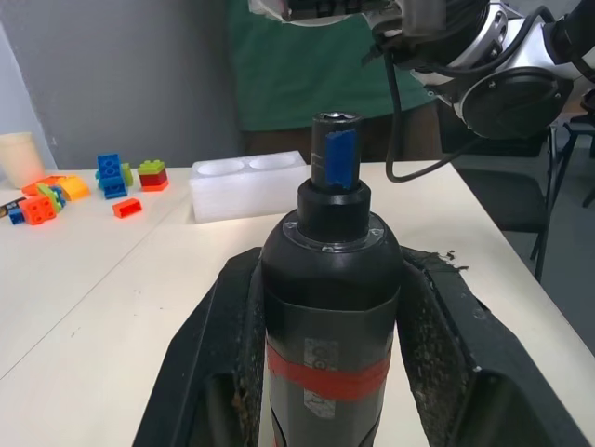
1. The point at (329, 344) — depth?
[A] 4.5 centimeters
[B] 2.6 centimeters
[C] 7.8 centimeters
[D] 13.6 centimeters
C
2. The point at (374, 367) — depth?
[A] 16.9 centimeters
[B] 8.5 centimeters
B
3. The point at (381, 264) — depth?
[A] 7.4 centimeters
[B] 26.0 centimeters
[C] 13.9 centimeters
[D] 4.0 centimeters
A
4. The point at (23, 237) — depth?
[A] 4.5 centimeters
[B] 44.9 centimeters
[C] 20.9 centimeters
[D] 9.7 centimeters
B
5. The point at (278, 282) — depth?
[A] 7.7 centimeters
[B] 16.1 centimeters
A
